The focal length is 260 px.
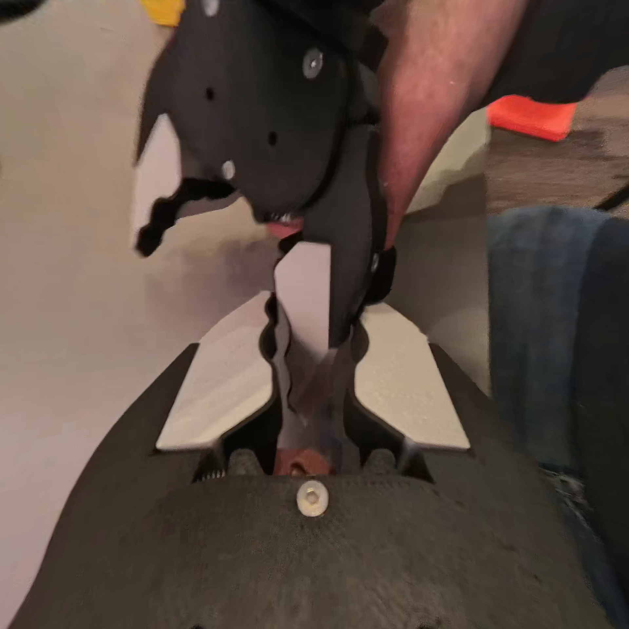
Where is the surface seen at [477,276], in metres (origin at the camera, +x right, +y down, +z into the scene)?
(0.107, -0.025, 0.173)

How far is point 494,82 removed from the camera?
10.4 cm

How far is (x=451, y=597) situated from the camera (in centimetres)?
3.8

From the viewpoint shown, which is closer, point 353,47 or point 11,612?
point 353,47

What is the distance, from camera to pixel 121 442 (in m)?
0.06

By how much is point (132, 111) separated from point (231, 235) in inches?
6.82

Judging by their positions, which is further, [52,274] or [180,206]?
[52,274]

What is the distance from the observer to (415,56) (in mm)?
83

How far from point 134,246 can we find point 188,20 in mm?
112

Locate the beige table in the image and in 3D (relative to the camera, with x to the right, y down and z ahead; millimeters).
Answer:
(68,238), at (-194, -60, 207)

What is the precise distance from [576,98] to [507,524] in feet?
0.58

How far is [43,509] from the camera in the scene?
0.15 meters

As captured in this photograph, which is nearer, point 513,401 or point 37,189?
point 513,401

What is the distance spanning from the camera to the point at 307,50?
0.07 m

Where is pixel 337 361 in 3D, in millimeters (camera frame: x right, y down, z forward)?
(14, 30, 164)

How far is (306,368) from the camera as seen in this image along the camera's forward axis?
0.375ft

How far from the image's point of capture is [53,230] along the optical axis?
0.21m

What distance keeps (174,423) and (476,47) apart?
0.465 feet
